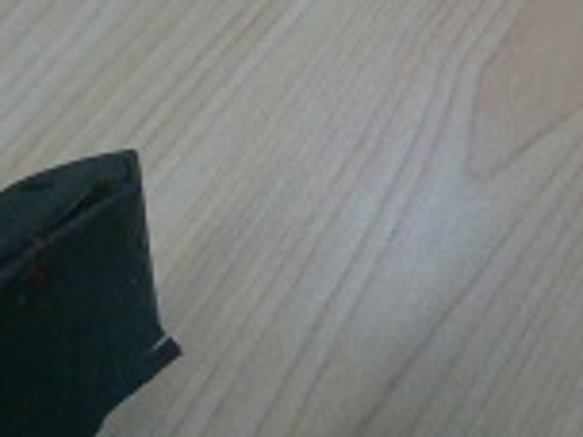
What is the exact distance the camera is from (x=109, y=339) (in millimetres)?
89

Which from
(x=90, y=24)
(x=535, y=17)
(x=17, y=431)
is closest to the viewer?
(x=17, y=431)

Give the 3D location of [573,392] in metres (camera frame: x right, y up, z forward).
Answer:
(0.040, -0.025, 0.115)

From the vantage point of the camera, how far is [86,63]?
0.584 feet

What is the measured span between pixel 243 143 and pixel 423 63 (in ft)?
0.121

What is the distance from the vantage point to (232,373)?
0.132m

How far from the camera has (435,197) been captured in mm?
139

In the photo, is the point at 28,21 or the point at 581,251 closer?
the point at 581,251

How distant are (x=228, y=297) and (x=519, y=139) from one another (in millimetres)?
56

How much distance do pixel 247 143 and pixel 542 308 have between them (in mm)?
62

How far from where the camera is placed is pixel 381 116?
0.152 metres

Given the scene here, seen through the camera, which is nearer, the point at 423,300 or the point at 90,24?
the point at 423,300

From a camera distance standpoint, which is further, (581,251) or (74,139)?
(74,139)

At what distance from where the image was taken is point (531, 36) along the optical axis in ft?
0.503

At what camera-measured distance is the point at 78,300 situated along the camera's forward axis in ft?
0.275

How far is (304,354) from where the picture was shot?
5.13 inches

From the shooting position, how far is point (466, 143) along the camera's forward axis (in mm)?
144

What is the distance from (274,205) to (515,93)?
0.156 ft

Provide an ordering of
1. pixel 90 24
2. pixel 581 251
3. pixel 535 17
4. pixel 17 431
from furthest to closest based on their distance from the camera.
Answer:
1. pixel 90 24
2. pixel 535 17
3. pixel 581 251
4. pixel 17 431

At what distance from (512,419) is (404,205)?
1.61 inches

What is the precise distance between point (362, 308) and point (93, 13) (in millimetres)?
95

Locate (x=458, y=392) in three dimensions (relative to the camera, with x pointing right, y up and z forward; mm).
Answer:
(24, -25, 120)

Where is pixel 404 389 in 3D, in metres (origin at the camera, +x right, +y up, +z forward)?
(0.017, -0.025, 0.123)
